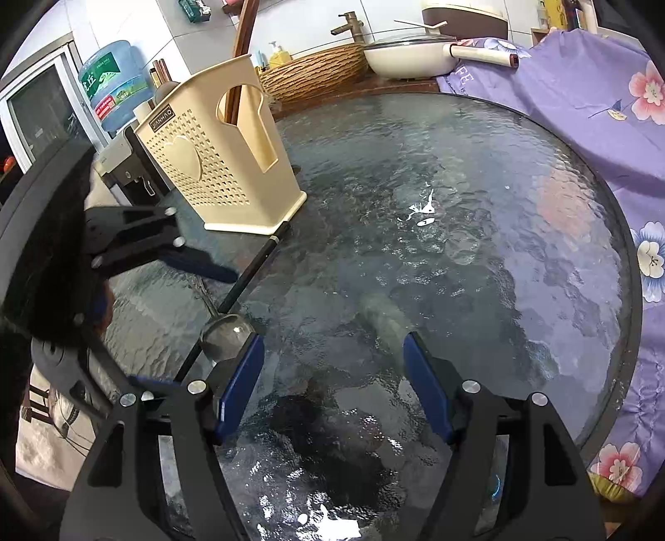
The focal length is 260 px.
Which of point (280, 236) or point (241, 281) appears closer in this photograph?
point (241, 281)

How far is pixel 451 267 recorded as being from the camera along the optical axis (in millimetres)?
152

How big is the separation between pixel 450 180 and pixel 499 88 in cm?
48.4

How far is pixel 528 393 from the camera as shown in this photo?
0.09 meters

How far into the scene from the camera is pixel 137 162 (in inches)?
26.90

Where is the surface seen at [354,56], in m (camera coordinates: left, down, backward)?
(-0.067, -0.649, -0.582)

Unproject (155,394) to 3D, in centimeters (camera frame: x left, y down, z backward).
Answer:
(9.7, 6.9, -10.3)

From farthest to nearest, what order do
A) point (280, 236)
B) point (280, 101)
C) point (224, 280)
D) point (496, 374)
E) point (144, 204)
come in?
point (144, 204)
point (280, 101)
point (280, 236)
point (224, 280)
point (496, 374)

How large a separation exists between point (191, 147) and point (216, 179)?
3.8 centimetres

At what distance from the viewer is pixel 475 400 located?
0.06 meters

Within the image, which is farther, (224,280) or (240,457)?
(224,280)

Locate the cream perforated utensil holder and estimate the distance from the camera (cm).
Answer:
(215, 166), 18.4 cm

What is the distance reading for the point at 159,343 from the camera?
7.53 inches

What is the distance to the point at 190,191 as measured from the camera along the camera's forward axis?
23.6cm

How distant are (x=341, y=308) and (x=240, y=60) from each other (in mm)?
201

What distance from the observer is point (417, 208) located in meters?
0.20

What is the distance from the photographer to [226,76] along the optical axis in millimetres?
136

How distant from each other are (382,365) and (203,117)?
7.81 inches
